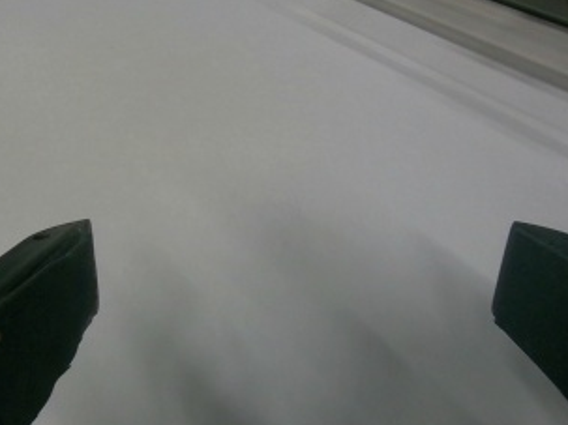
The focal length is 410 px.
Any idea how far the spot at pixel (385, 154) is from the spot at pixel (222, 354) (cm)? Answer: ~10.3 centimetres
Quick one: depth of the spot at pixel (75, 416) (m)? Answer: ~0.113 metres
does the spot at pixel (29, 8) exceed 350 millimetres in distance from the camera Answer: no
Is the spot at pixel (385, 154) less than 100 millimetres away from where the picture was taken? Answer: no
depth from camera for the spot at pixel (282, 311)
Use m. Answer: ~0.132 metres
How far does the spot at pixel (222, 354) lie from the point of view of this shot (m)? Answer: ~0.124 metres
